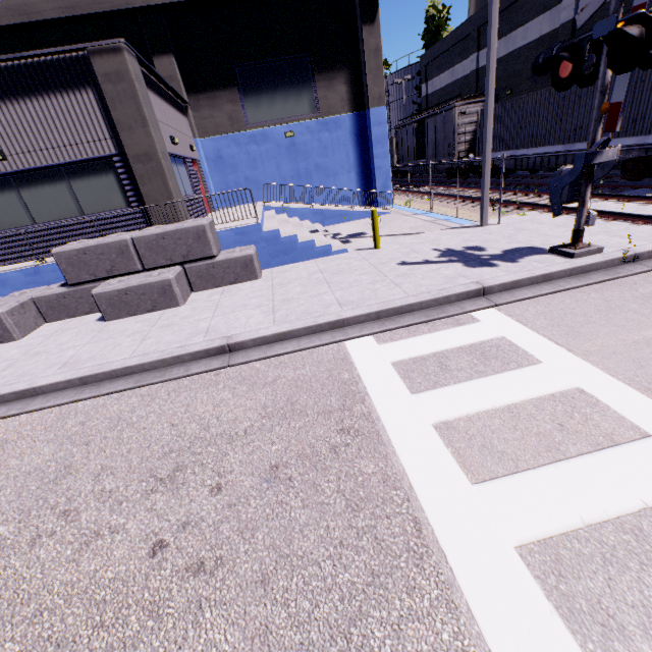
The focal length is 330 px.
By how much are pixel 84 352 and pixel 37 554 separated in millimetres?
4477

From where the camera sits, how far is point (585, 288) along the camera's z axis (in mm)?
6156

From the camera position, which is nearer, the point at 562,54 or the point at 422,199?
the point at 562,54

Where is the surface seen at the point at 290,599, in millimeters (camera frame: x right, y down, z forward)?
(-264, 2055, 2449)

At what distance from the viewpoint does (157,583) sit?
8.88ft

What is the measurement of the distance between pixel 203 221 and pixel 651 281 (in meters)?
9.77

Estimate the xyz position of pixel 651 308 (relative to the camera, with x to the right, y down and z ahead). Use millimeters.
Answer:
(5183, -284, 5191)

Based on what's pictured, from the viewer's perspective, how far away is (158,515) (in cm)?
328

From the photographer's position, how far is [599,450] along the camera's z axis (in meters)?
3.12

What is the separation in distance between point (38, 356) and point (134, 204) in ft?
19.0

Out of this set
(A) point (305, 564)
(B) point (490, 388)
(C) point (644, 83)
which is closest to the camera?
(A) point (305, 564)

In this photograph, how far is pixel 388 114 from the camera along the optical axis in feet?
151

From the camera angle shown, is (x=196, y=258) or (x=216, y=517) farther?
(x=196, y=258)

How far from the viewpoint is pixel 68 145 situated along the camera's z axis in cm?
961

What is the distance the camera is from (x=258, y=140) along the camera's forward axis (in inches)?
687

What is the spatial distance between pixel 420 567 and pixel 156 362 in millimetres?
5198

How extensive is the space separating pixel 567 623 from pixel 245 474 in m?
2.86

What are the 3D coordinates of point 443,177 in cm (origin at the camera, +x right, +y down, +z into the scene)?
(1035, -1304, 2869)

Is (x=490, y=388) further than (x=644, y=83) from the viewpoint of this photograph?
No

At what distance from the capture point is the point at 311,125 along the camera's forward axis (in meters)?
17.6

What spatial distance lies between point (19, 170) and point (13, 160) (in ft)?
0.91

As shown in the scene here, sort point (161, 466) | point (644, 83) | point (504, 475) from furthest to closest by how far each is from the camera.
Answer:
point (644, 83) → point (161, 466) → point (504, 475)

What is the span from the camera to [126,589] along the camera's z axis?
8.87ft
